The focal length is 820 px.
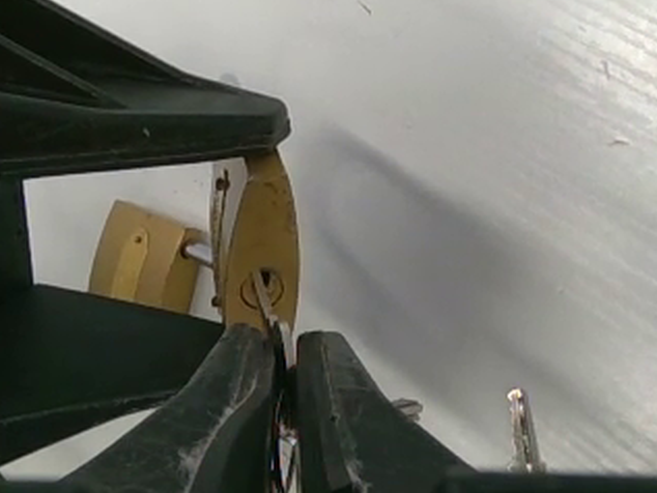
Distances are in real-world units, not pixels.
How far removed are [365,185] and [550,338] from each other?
8.6cm

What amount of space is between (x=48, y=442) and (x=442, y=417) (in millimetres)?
130

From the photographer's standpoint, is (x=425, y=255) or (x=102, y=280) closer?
(x=425, y=255)

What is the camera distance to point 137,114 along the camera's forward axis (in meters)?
0.164

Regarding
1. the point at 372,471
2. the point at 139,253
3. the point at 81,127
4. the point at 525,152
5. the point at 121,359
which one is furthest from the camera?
the point at 139,253

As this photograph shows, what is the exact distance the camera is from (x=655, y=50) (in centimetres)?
23.4

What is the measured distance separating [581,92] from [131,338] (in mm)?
149

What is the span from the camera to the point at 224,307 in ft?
0.574

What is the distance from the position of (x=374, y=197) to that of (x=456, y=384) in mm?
71

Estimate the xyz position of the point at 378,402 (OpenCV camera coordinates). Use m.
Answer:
(0.006, 0.020, 0.103)

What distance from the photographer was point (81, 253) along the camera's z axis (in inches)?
15.51

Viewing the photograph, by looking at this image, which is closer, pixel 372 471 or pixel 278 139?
pixel 372 471

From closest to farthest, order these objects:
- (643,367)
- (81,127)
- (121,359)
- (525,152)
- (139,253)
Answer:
(81,127) < (121,359) < (643,367) < (525,152) < (139,253)

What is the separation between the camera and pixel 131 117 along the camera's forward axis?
0.163 meters

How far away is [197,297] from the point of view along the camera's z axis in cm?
34.2

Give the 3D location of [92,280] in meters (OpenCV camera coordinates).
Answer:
(-0.105, 0.015, 0.358)

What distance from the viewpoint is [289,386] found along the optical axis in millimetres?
131

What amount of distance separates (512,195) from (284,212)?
0.352 feet

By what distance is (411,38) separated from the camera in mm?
284

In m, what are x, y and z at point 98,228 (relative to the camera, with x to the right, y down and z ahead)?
(-0.110, -0.008, 0.387)

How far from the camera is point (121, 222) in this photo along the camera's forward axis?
1.159 feet

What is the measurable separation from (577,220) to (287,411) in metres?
0.143

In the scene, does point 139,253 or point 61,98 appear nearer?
point 61,98
